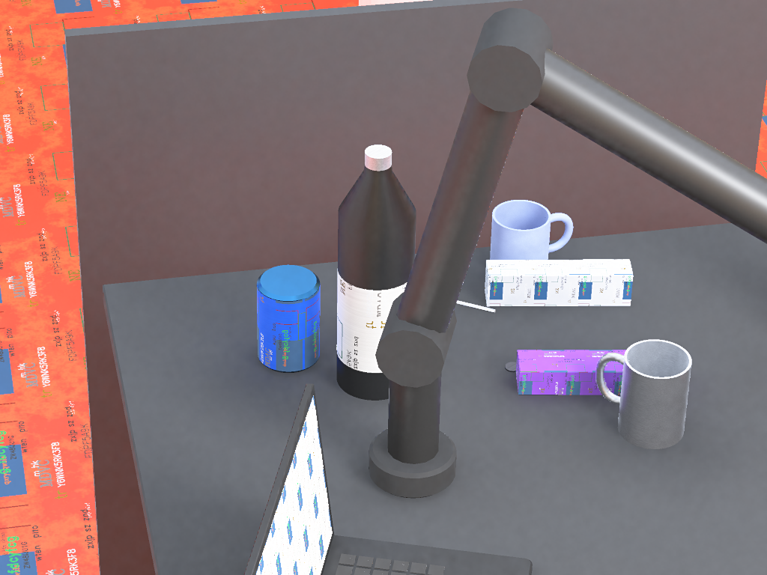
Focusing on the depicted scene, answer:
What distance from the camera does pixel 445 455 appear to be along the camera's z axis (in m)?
2.60

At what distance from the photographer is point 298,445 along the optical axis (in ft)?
7.71

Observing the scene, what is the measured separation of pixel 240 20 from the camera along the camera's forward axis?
3.05 m

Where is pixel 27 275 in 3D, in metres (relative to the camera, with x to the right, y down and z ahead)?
(-0.644, -0.022, 4.256)

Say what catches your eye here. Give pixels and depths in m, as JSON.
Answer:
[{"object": "box", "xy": [558, 282], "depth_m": 2.892}, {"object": "can", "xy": [288, 318], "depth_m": 2.738}]

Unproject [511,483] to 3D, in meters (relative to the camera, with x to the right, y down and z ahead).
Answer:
(0.142, 0.218, 2.622)

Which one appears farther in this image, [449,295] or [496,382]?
[496,382]

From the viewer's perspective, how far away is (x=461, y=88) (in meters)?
3.17

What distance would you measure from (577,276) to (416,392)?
1.397 feet

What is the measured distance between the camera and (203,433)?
105.77 inches

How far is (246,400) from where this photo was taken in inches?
107.87

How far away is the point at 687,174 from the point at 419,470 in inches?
18.97

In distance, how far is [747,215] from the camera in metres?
2.33

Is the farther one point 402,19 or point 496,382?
point 402,19

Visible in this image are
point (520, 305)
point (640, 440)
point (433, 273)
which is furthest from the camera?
point (520, 305)

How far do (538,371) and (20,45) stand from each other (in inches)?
98.59

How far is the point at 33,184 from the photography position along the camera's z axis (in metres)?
4.51

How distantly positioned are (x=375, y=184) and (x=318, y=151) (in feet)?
1.91
